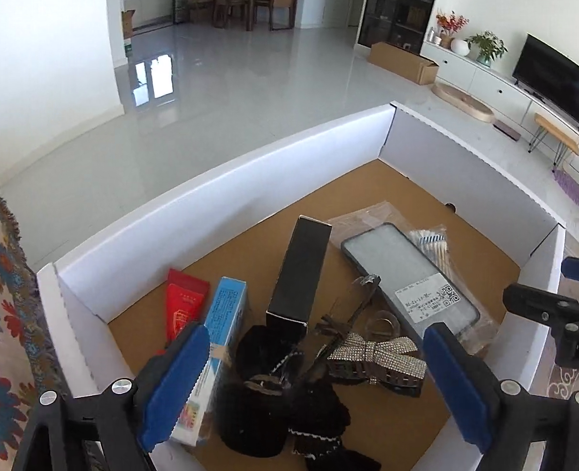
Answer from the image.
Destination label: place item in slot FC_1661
What's the z-distance of the white-walled cardboard box near 226,182 from the camera? Tell me briefly.
About 11.0 inches.

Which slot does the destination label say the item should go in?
FC_1661

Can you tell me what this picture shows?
A white-walled box holding assorted small items, with gripper fingers reaching in from the edges and a room with a pale shiny floor behind it.

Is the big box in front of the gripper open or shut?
open at the top

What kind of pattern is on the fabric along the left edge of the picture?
a colourful floral pattern

